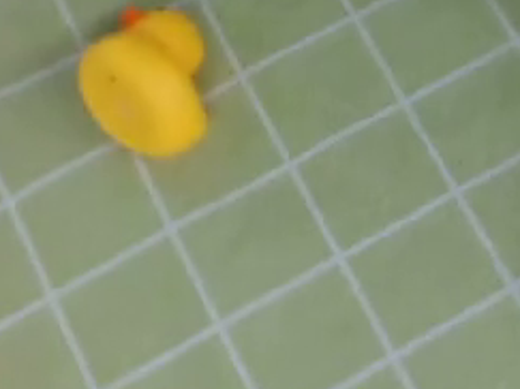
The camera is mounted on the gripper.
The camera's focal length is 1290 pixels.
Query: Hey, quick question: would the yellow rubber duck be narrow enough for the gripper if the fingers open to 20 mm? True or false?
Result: False
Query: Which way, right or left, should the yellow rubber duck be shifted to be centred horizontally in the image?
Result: Right
